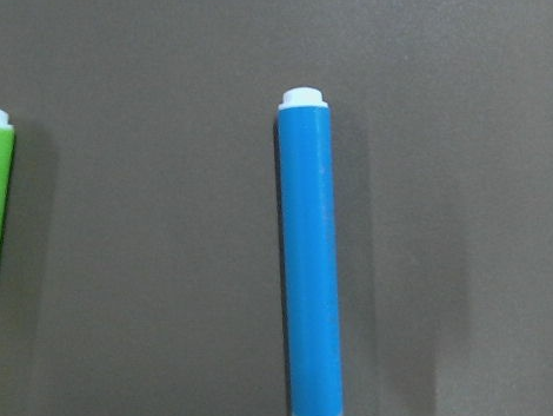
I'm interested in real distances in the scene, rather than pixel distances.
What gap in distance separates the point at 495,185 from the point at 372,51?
5.8 centimetres

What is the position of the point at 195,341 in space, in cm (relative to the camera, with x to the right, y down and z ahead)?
(-2.5, 4.2, 17.5)

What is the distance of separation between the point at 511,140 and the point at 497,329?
2.34 inches

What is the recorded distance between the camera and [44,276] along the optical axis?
177 millimetres

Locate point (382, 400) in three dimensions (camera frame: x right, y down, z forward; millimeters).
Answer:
(33, 60, 172)

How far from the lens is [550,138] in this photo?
0.549 feet

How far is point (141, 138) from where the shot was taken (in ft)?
0.571

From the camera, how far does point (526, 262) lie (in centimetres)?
16.9

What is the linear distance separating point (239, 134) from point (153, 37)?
0.042 metres

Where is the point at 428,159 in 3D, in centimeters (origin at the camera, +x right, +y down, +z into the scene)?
(4.8, -1.5, 17.0)

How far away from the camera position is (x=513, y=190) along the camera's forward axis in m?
0.168

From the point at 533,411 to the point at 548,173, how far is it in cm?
7.5

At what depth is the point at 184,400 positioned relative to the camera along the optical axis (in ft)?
0.577

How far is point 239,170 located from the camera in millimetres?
173

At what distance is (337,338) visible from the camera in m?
0.164

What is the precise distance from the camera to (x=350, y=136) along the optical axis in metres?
0.171
